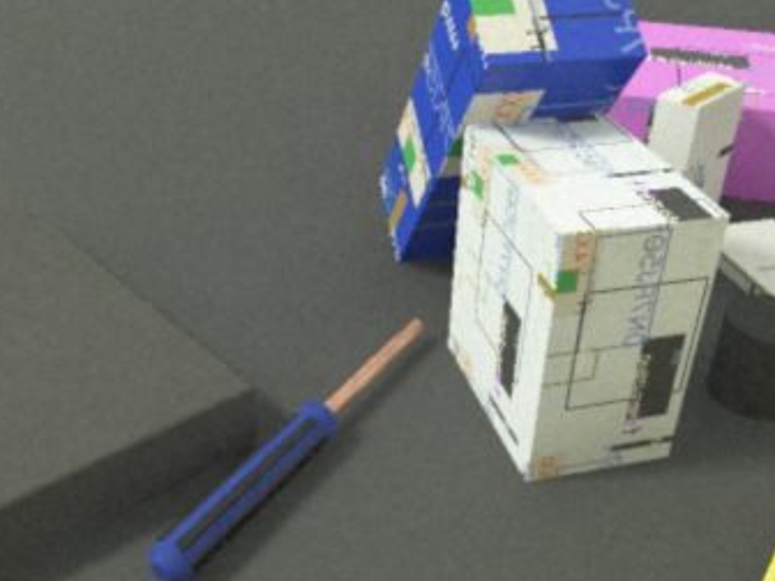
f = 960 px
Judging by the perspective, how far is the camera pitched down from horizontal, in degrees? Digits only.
32

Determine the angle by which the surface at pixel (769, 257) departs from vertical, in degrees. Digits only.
90

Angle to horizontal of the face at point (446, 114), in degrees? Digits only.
90

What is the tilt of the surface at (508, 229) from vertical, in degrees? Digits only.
0

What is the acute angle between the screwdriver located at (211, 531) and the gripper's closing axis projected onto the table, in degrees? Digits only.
60

